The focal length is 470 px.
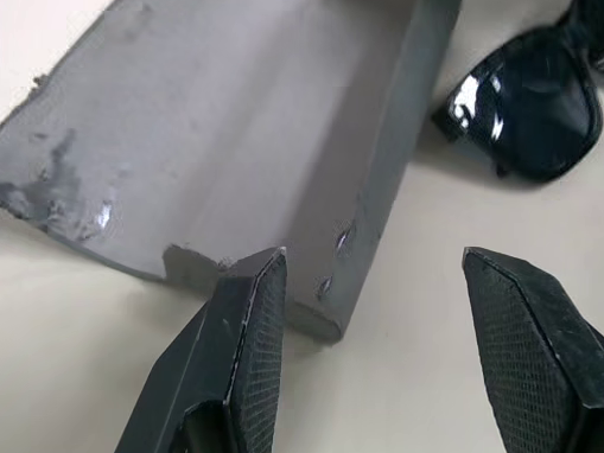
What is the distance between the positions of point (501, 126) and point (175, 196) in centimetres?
12.3

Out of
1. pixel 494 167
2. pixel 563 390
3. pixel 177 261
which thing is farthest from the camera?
pixel 494 167

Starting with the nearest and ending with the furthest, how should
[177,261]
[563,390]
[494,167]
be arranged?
[563,390] → [177,261] → [494,167]

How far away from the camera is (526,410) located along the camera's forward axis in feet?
0.23

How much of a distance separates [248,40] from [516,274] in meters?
0.17

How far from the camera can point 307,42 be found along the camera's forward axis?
20.7cm

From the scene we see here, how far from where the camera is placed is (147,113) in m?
0.17

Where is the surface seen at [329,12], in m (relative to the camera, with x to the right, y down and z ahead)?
(0.013, -0.099, 0.213)

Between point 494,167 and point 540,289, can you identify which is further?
point 494,167

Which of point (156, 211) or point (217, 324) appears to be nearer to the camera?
point (217, 324)

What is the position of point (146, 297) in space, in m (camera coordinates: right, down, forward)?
(-0.051, 0.023, 0.158)

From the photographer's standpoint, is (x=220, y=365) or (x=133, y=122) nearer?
(x=220, y=365)

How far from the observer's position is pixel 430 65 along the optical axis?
16.9 cm

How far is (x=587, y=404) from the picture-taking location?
56 millimetres

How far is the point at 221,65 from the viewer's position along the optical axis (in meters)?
0.20

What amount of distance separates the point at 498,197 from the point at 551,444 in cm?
13.1

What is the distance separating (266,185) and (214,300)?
102 millimetres

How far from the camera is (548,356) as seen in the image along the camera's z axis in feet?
0.21

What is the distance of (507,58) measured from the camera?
0.18m

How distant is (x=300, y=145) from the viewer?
18.3 cm

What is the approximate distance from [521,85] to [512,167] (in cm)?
3.3

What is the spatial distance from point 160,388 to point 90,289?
109mm

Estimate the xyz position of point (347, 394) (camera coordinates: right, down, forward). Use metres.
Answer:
(0.013, 0.049, 0.136)
